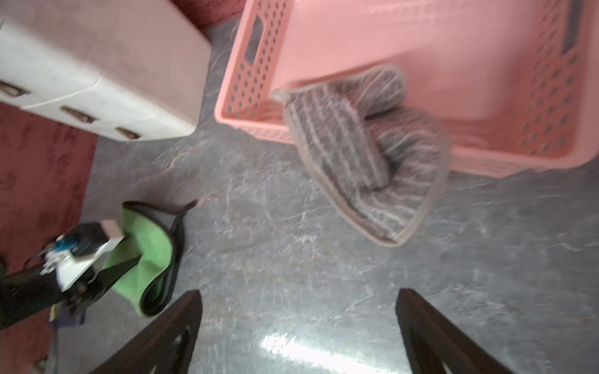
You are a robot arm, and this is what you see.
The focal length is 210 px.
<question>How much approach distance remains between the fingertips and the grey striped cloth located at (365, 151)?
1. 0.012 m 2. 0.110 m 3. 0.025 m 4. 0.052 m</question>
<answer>2. 0.110 m</answer>
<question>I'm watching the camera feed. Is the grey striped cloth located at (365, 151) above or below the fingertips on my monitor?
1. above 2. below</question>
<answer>1. above</answer>
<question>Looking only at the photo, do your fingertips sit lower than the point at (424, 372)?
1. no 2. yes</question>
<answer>1. no</answer>
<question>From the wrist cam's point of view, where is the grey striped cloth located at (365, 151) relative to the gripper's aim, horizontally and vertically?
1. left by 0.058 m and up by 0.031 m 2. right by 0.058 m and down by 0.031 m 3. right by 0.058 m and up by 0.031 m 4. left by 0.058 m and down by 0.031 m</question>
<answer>3. right by 0.058 m and up by 0.031 m</answer>
